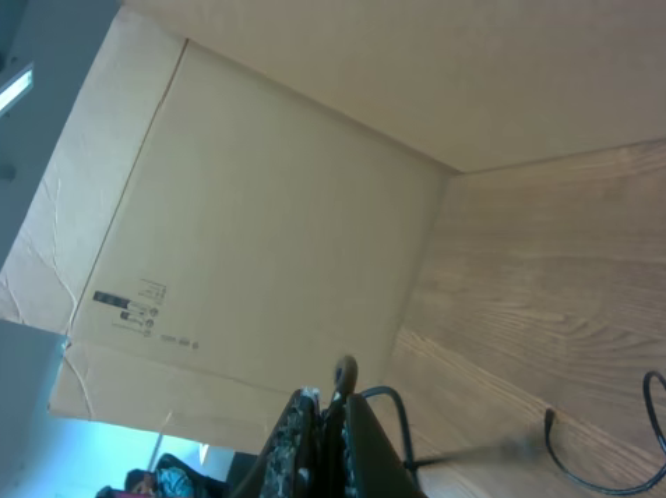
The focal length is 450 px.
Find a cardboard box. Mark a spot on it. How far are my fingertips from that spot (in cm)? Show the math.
Where the fingertips would meet: at (339, 415), depth ≈ 9.5 cm
Cardboard box: at (250, 251), depth ≈ 96.8 cm
Ahead = object depth - fingertip depth = 96.8 - 9.5 = 87.3 cm
Right of the fingertips ≈ -19.2 cm
Down from the fingertips ≈ -2.9 cm
Distance = √(ahead² + right² + down²) = √(87.3² + (-19.2)² + (-2.9)²) = 89.4 cm
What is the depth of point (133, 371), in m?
0.908
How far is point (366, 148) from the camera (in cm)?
103.6
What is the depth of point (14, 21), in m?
2.960
